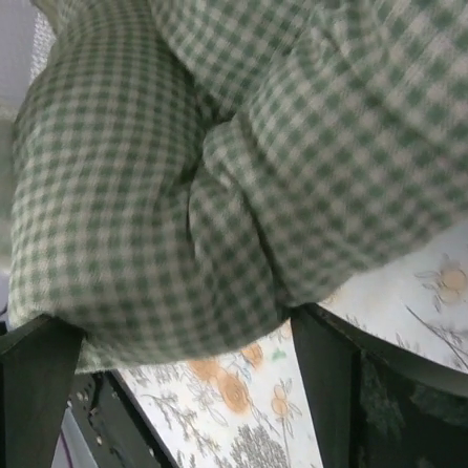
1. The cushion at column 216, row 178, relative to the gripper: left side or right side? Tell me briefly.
Right, as far as I can tell.
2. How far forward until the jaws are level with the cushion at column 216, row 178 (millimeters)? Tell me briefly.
About 22 millimeters, forward only.
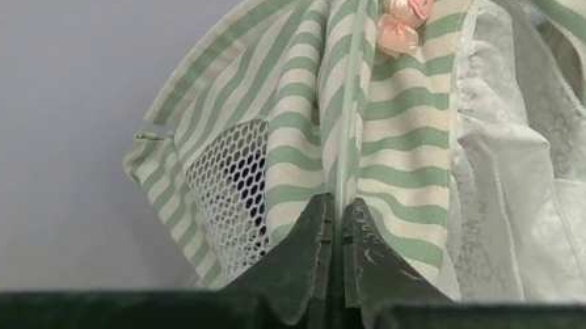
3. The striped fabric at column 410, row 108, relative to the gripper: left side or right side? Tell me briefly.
Right, as far as I can tell.
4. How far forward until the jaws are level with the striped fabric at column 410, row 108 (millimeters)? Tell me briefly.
About 59 millimeters, forward only.
